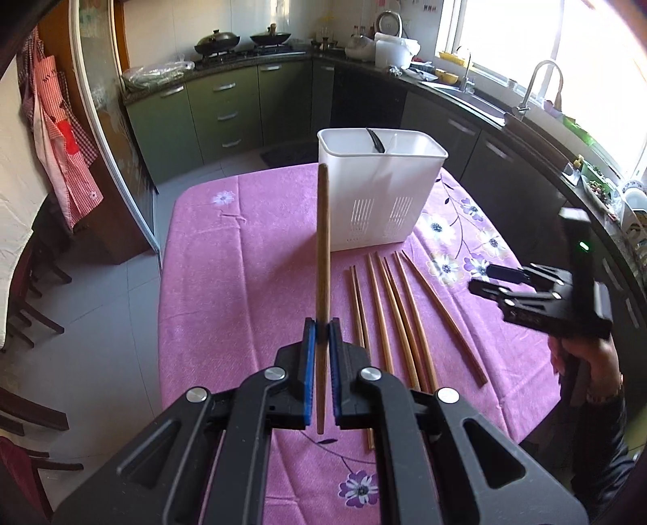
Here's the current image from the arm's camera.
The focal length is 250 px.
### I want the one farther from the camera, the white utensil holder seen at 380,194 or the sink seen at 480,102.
The farther one is the sink.

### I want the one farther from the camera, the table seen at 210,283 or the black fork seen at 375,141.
The farther one is the table.

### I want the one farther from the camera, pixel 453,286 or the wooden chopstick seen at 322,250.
The farther one is pixel 453,286.

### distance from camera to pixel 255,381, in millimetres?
Estimated at 74 millimetres.

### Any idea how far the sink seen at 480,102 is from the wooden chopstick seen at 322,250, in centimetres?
Approximately 142.4 centimetres.

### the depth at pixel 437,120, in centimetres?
I'd estimate 82.7 centimetres.

